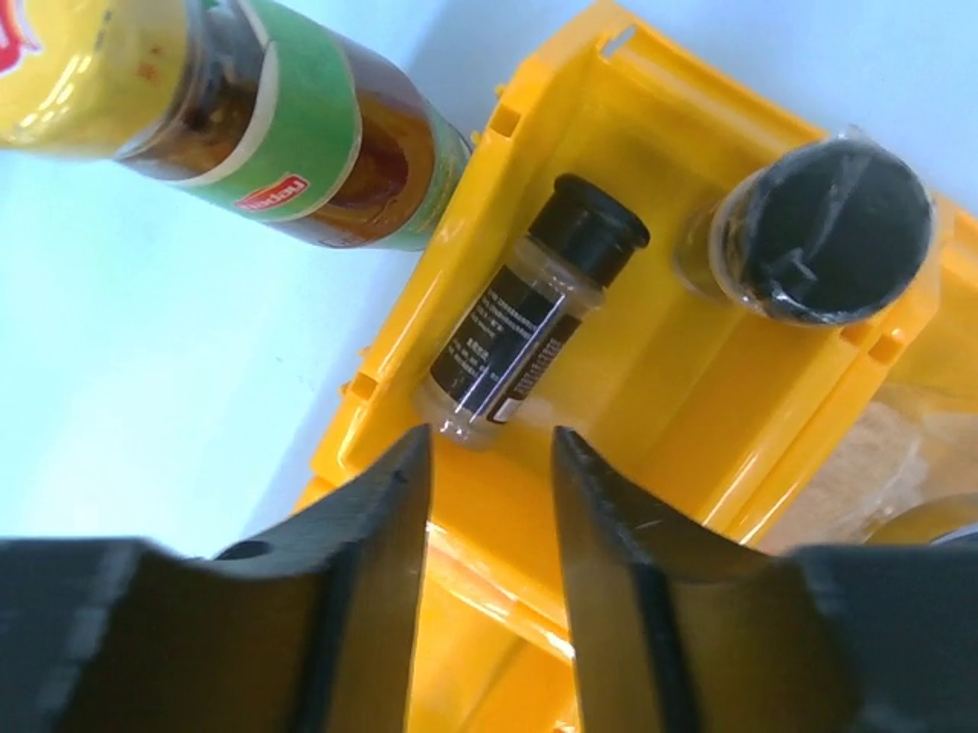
1. For the next grasp on the bottle @ (558, 268), shift left or shift right? Reply in plain English.
In this image, the bottle @ (558, 268) sits on the gripper's right.
2. How far must I push the gripper forward so the fingertips line up with the bottle @ (558, 268)? Reply in plain English.
The axial distance from the jaws to the bottle @ (558, 268) is 7.3 cm.
3. How far would my fingertips travel in a straight line to get to the spice jar @ (819, 240)? Reply in plain English.
Straight-line range from the fingertips to the spice jar @ (819, 240): 8.9 cm.
